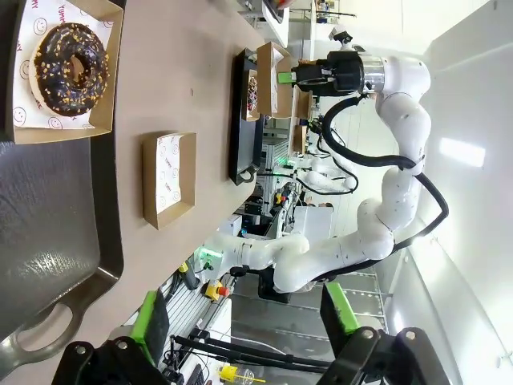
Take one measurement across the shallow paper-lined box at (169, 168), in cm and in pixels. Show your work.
True size: about 15.2 cm
Edge pixels: (169, 134), (169, 223)
Size in the image = 223 - 134 = 89 px
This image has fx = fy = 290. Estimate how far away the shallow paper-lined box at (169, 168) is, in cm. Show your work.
Depth = focal length * true size / size in the image = 290 * 15.2 / 89 = 49.5 cm
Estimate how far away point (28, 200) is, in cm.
22.4
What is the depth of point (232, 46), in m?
0.696
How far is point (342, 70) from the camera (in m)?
0.523
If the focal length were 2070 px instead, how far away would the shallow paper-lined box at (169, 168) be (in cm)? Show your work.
Depth = focal length * true size / size in the image = 2070 * 15.2 / 89 = 353.5 cm
